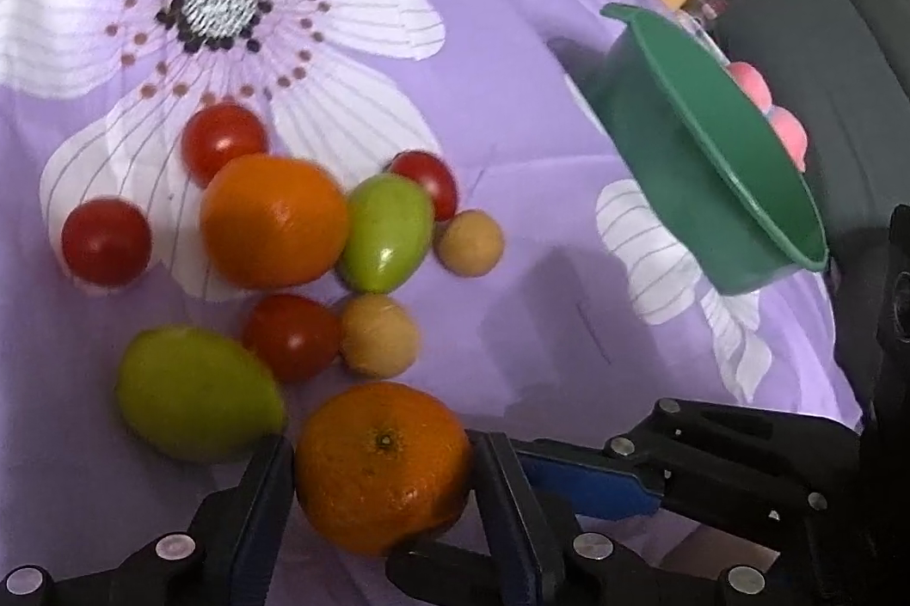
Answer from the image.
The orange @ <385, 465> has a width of 4.0cm.
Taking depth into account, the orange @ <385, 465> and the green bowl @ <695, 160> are 21.1cm apart.
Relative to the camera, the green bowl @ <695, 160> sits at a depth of 21.7cm.
